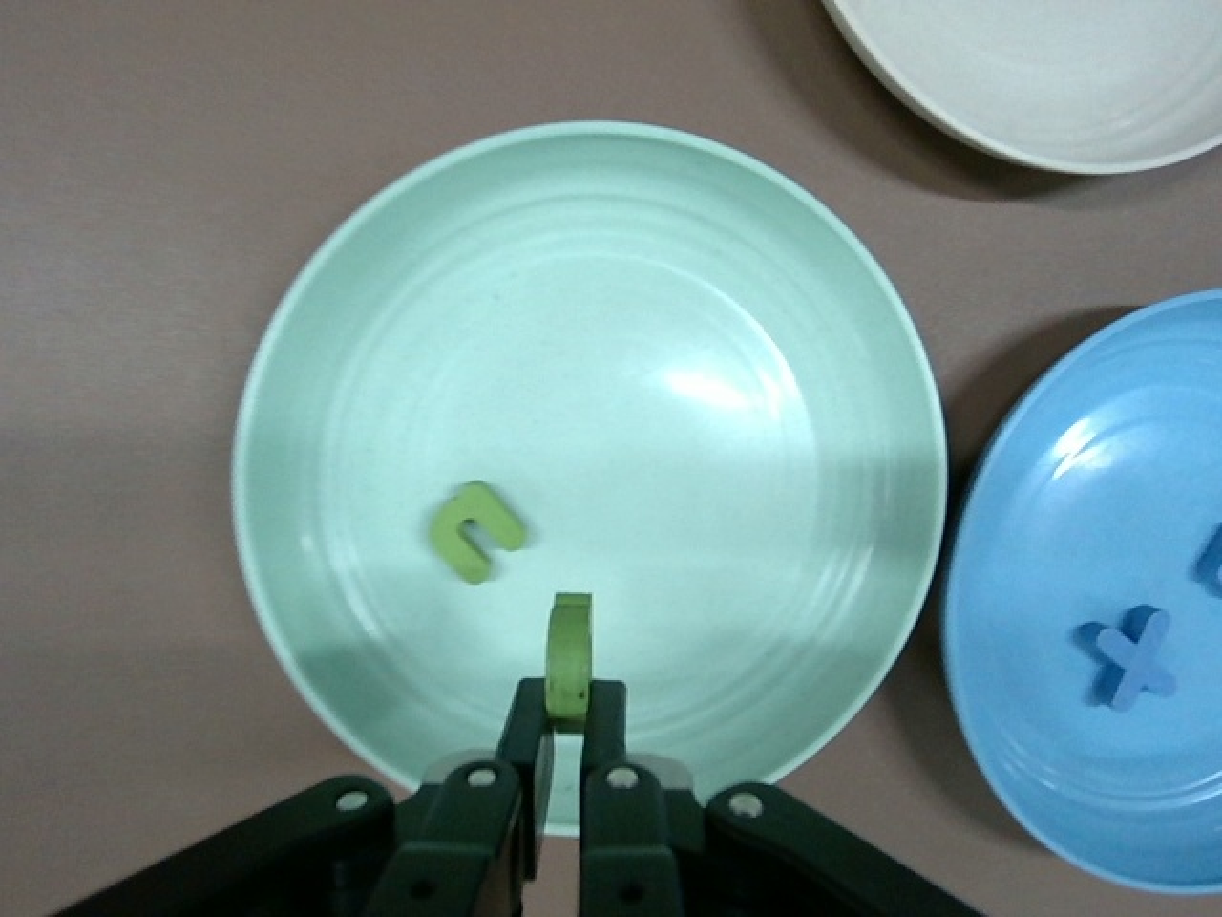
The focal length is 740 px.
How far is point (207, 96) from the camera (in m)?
0.207
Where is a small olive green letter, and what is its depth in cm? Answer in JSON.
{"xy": [569, 656], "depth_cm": 14.5}
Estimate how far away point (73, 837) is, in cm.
21.6
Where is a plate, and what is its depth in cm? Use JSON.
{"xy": [631, 323], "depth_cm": 22.5}
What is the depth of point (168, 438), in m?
0.212
